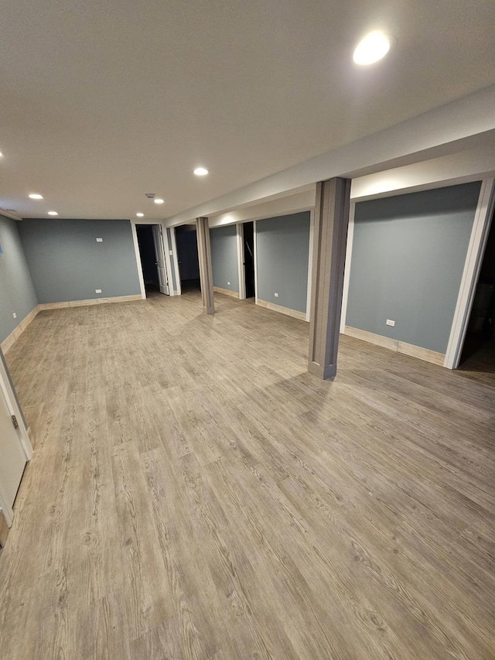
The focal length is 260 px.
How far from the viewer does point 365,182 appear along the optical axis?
352 centimetres

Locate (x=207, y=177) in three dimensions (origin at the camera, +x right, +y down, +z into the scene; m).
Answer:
(-0.51, -1.95, 3.28)

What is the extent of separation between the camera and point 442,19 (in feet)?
3.39

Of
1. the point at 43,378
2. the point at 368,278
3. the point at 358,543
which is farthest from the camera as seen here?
the point at 368,278

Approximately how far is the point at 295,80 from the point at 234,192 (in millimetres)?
2910

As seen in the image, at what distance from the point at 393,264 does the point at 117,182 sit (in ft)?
13.2

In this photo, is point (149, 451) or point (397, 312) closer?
point (149, 451)

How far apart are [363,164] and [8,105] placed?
2.51 metres

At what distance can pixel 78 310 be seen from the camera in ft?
22.9

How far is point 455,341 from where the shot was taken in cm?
324

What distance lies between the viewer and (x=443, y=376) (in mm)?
3145

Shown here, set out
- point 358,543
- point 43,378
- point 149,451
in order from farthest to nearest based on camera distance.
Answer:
point 43,378, point 149,451, point 358,543

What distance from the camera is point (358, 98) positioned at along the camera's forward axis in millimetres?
1568

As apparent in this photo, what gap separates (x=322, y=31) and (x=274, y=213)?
14.1ft

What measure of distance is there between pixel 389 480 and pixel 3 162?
4.31 metres

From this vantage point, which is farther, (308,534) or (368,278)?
(368,278)

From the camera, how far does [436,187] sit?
310 centimetres

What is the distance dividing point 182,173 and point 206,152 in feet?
2.75

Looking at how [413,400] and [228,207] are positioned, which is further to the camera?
[228,207]

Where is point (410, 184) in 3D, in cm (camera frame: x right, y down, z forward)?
(194, -174, 305)

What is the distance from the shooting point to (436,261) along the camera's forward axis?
328 centimetres

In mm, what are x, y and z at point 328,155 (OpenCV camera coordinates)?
(774, -1667, 2447)

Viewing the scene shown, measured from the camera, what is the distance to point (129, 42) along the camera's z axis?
1112 mm
